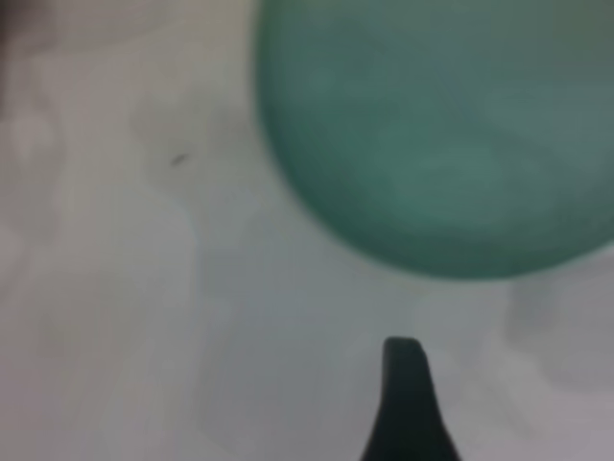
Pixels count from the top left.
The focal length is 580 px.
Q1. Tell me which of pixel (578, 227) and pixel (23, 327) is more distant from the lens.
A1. pixel (23, 327)

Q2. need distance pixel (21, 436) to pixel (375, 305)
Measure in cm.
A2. 25.9 cm

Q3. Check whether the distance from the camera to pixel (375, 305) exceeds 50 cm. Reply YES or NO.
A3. NO

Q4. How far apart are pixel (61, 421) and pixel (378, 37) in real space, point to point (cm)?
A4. 29.4 cm

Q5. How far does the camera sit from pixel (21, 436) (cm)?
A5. 38.1 cm

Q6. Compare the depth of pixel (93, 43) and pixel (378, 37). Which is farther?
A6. pixel (93, 43)

